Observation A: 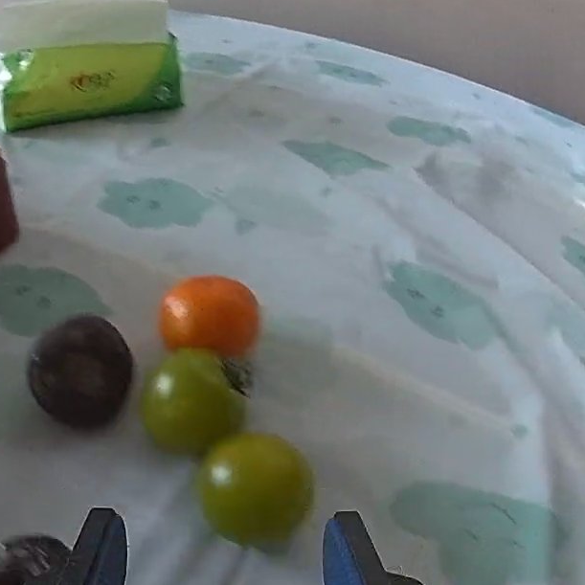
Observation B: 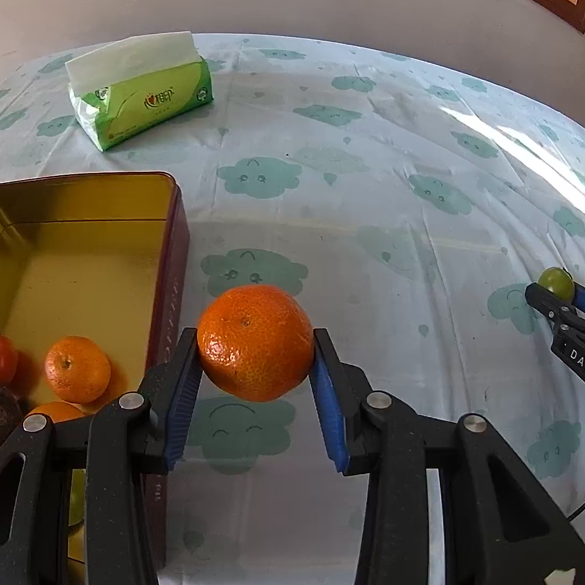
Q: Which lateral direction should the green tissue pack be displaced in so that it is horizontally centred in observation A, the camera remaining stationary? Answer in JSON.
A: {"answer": "right"}
